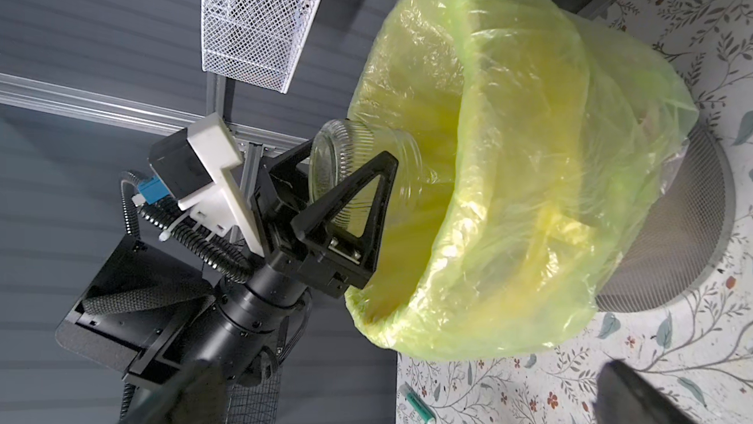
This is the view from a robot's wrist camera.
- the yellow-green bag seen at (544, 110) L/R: Right.
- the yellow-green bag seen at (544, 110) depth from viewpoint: 19.7 centimetres.
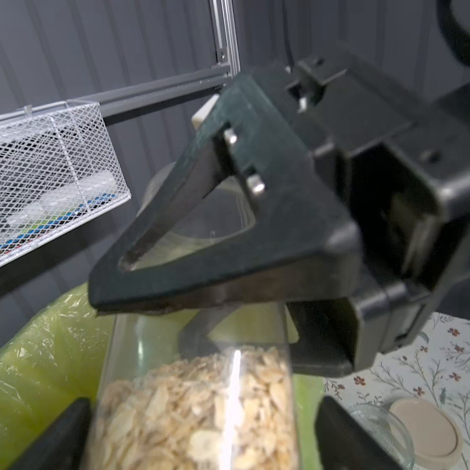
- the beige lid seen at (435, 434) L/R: Right.
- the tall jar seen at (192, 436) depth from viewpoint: 7.0 centimetres.
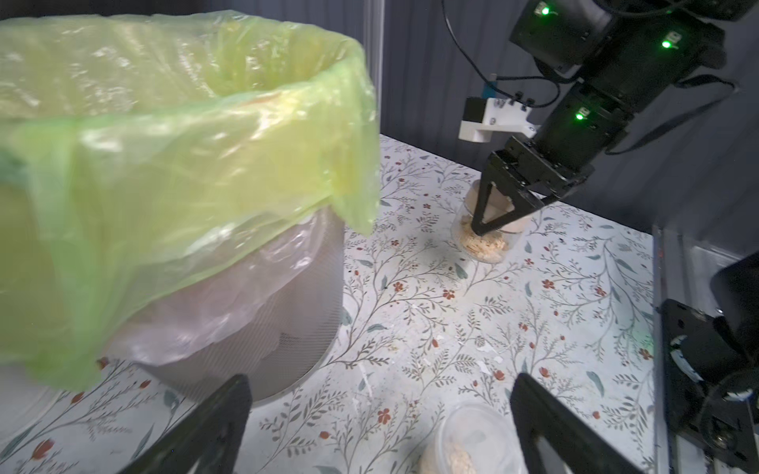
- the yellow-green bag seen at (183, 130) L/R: Left.
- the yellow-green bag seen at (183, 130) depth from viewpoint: 9.4 centimetres.
